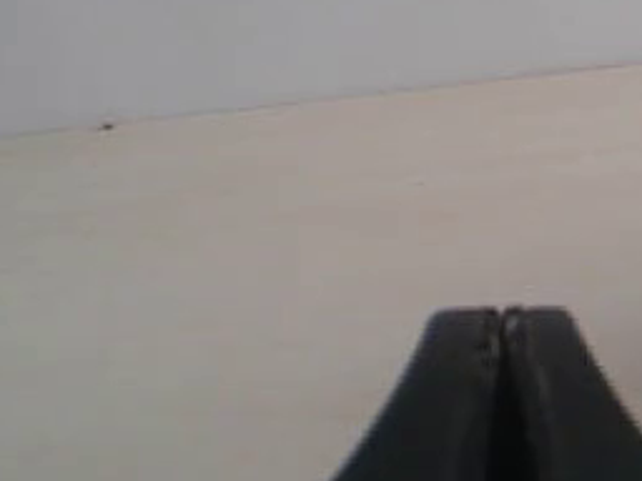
Input: how far apart the spot at pixel 502,126 and the spot at pixel 374,91
[mm] Roughly is fine.
Output: 91 millimetres
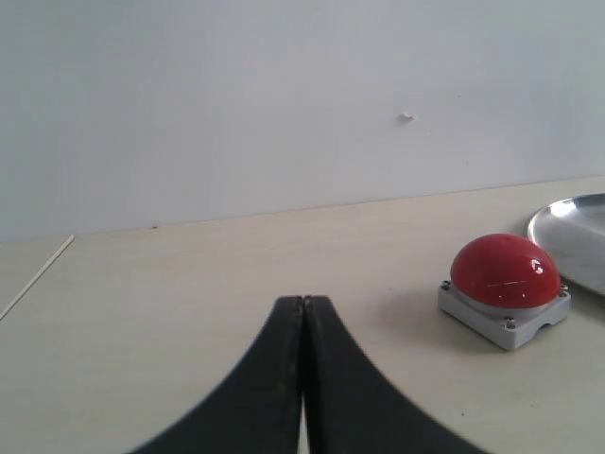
Input: how far apart the button at 503,274 and the spot at pixel 604,199
[mm] Roughly is fine.
Output: 308 millimetres
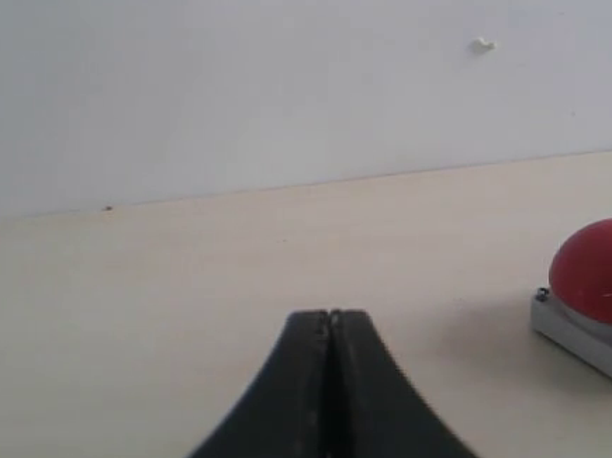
Input: how far apart the spot at pixel 426,291 and the spot at pixel 34,184
[mm] Roughly is fine.
Output: 420 millimetres
